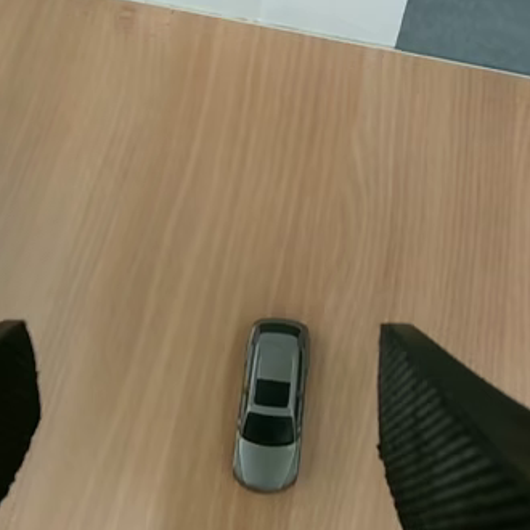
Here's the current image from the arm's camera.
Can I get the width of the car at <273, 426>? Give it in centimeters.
approximately 2.5 cm
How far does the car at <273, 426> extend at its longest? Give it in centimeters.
approximately 6.6 cm
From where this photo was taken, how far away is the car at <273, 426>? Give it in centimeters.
approximately 24.3 cm
